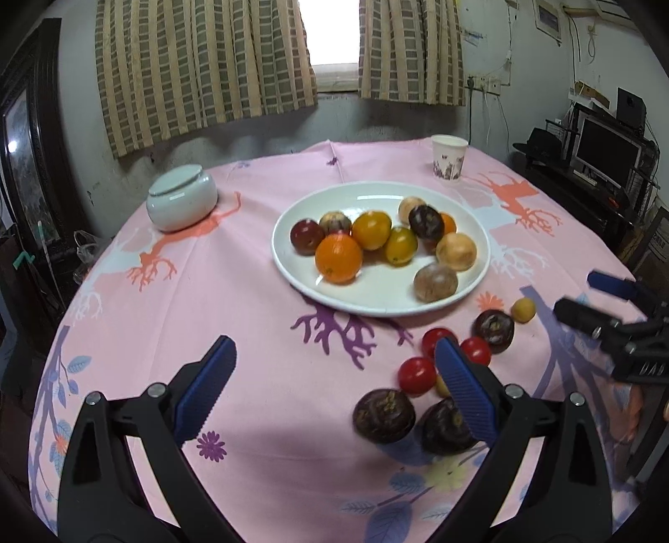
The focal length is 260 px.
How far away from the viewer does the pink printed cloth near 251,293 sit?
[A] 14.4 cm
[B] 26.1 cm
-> [B]
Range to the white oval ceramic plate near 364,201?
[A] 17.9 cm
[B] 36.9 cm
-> [B]
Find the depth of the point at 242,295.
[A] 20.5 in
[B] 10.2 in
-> [B]
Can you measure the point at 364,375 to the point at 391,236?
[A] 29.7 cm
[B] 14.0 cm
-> [B]
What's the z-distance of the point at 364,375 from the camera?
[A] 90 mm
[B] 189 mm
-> [B]
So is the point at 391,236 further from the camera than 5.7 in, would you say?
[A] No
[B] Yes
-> [B]
